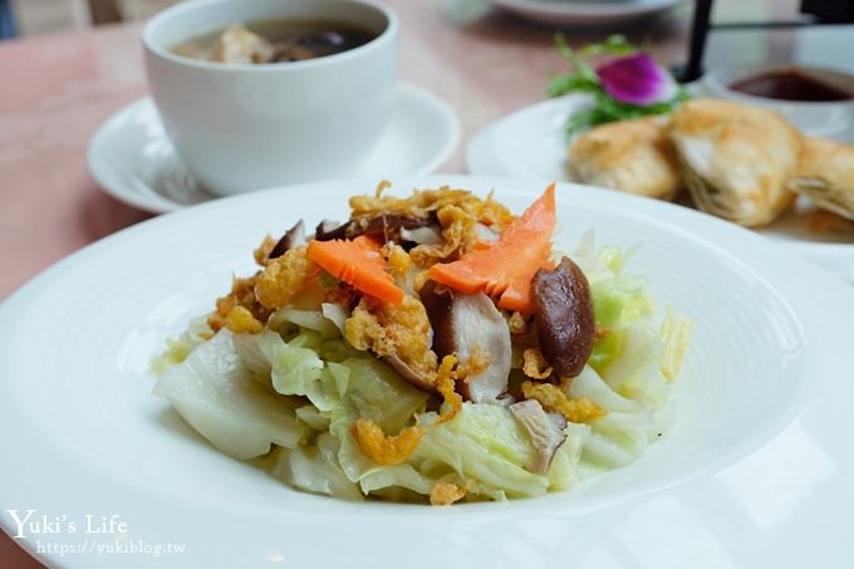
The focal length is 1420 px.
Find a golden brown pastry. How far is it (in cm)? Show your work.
Position in the image: (736, 158)
Opposite edges: (680, 107), (788, 206)
Span in the image = √((788 − 680)² + (206 − 107)²) = 147 px
True span ≈ 6.4 cm
Depth = focal length × true span / span in the image = 1420 × 6.4 / 147 = 61.8 cm
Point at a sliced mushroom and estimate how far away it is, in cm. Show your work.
Position in the image: (564, 317)
Opposite edges: (560, 260), (570, 376)
Span in the image = √((570 − 560)² + (376 − 260)²) = 116 px
True span ≈ 3.4 cm
Depth = focal length × true span / span in the image = 1420 × 3.4 / 116 = 41.6 cm
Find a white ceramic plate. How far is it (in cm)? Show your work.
Position in the image: (171, 184)
Opposite edges: (91, 166), (457, 133)
Span in the image = √((457 − 91)² + (166 − 133)²) = 367 px
True span ≈ 16.9 cm
Depth = focal length × true span / span in the image = 1420 × 16.9 / 367 = 65.4 cm
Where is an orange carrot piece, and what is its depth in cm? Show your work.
Position in the image: (506, 259)
Opposite edges: (461, 292), (555, 220)
Span in the image = √((555 − 461)² + (292 − 220)²) = 118 px
True span ≈ 3.6 cm
Depth = focal length × true span / span in the image = 1420 × 3.6 / 118 = 43.3 cm
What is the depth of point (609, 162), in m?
0.64
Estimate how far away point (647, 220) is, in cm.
50.1
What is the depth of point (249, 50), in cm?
61.9
